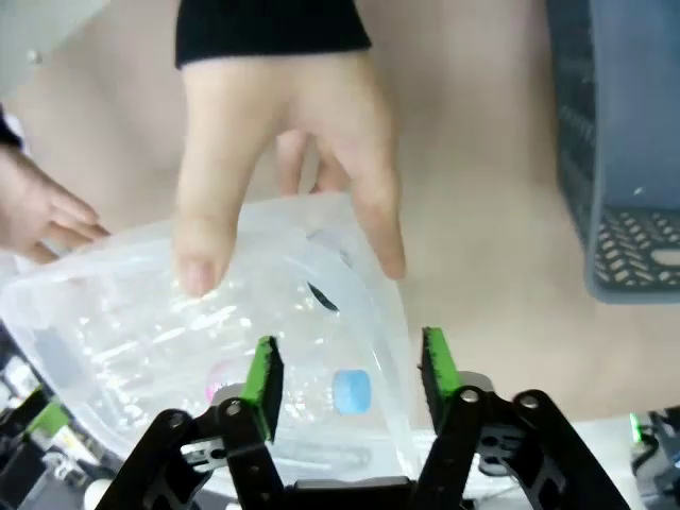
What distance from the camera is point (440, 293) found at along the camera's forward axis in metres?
0.356

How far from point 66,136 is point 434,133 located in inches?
16.95

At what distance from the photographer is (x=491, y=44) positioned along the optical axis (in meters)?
0.233

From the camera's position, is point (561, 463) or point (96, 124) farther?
point (96, 124)

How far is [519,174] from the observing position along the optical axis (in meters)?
0.279

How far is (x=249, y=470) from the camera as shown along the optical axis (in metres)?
0.082

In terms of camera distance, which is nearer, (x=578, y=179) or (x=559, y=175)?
(x=578, y=179)

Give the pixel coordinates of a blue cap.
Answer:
(351, 391)

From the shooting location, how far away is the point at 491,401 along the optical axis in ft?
0.340

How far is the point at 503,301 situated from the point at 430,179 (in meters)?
0.137

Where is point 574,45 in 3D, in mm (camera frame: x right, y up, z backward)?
(133, 124, -165)

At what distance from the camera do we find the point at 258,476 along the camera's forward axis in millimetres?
80

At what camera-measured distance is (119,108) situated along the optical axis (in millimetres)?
339

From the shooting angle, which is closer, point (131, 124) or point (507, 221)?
point (507, 221)

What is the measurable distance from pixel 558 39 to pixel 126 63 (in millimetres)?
381

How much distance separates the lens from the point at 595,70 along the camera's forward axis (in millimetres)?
134

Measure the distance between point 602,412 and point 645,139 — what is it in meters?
0.335

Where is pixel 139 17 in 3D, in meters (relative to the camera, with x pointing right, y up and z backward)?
(-0.192, 0.235, -0.280)
